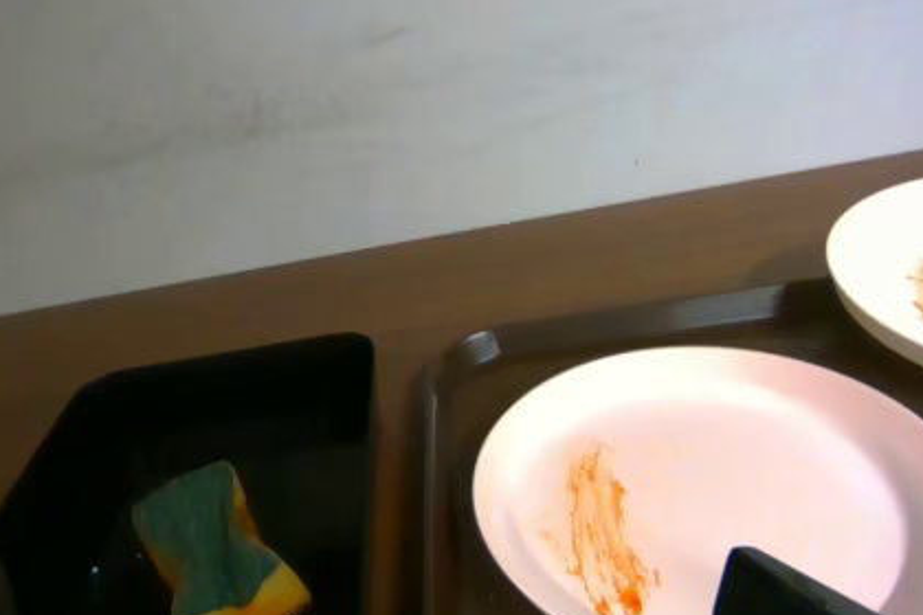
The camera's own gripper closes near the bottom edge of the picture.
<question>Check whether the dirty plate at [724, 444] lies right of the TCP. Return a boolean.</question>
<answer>true</answer>
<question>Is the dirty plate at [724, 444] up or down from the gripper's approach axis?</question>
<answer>It's down.</answer>
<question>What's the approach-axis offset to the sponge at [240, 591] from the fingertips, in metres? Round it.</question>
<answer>About 0.14m along the axis.</answer>
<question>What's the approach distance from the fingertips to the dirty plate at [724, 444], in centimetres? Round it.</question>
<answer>20cm or so.</answer>
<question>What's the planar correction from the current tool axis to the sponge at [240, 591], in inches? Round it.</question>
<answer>It's 2in to the left and 6in down in the gripper's frame.</answer>
